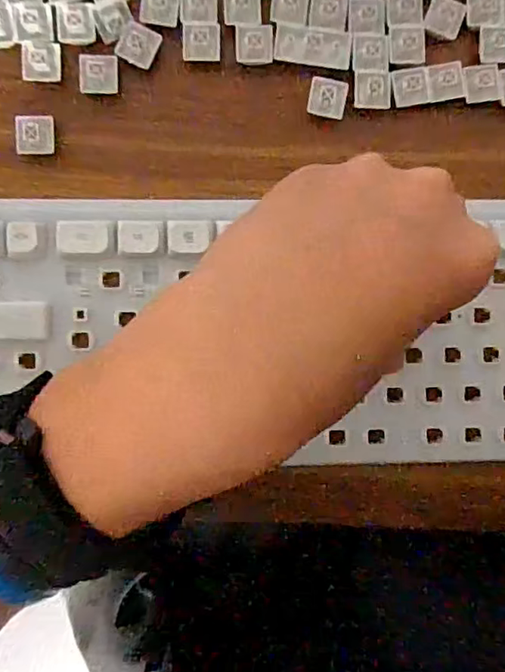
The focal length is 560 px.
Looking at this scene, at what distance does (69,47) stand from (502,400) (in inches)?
10.52

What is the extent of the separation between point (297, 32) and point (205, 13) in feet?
0.147

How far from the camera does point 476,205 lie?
0.266 meters

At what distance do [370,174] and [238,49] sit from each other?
13.6 centimetres

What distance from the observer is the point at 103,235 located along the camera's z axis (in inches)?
10.43

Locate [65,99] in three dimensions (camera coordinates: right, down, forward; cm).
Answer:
(-8.8, -11.2, 26.7)

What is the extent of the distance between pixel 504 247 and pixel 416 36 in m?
0.110

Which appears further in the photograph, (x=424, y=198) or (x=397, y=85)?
(x=397, y=85)

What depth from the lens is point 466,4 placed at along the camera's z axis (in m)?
0.269

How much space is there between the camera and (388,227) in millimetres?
168

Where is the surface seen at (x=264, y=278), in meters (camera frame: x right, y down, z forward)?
(0.004, -0.017, 0.167)

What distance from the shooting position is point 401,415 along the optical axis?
0.888 feet

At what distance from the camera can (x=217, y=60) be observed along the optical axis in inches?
10.65

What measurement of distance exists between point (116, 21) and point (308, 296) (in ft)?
0.607

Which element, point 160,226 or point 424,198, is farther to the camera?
point 160,226

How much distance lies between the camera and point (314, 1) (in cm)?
26.6

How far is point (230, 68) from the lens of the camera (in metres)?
0.271

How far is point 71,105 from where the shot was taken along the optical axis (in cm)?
26.8

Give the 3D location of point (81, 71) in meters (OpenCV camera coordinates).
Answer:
(-0.080, -0.124, 0.264)

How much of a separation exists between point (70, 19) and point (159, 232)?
0.353 feet
